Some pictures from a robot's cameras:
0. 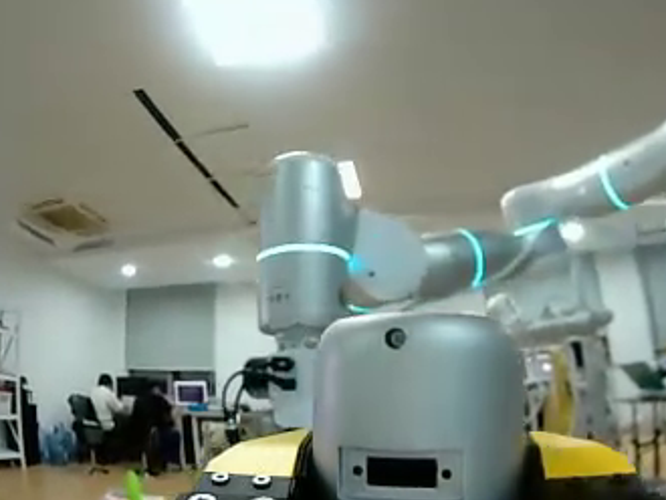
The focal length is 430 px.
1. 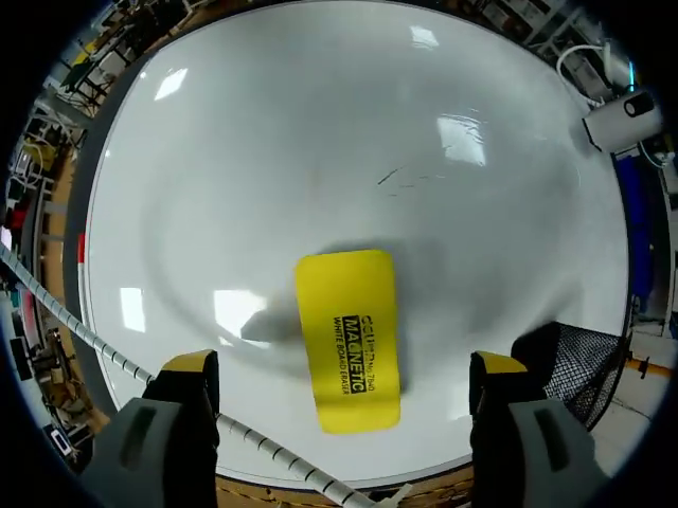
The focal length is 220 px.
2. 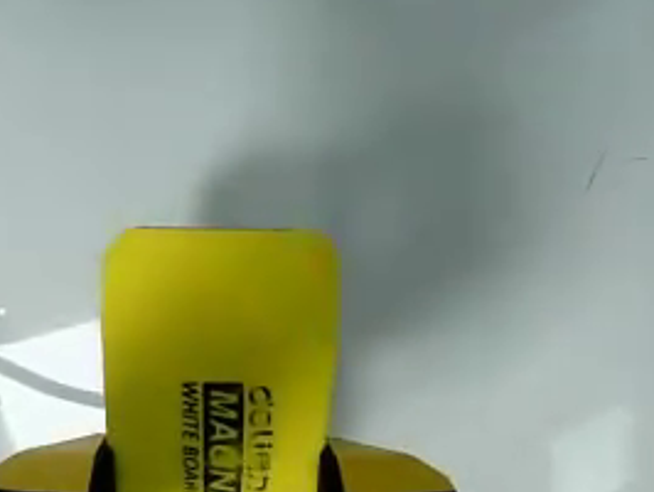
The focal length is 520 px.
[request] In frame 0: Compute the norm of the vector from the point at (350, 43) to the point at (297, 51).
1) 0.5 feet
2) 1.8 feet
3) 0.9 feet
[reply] 3
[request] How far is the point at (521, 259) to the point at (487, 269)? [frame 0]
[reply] 0.3 feet
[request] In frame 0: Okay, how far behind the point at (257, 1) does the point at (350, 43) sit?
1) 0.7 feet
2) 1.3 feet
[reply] 2
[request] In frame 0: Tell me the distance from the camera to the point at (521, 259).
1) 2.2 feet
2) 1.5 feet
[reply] 1
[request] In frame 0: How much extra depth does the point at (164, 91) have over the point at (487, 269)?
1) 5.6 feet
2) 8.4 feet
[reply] 1
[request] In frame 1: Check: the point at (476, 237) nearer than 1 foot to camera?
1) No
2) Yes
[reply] 2
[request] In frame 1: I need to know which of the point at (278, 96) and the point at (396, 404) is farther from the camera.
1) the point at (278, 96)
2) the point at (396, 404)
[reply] 1
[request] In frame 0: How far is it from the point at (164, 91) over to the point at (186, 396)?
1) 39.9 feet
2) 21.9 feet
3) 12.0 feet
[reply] 3
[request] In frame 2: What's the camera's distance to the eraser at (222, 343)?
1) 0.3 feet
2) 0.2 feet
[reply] 1
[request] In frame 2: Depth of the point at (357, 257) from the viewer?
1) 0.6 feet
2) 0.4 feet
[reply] 1
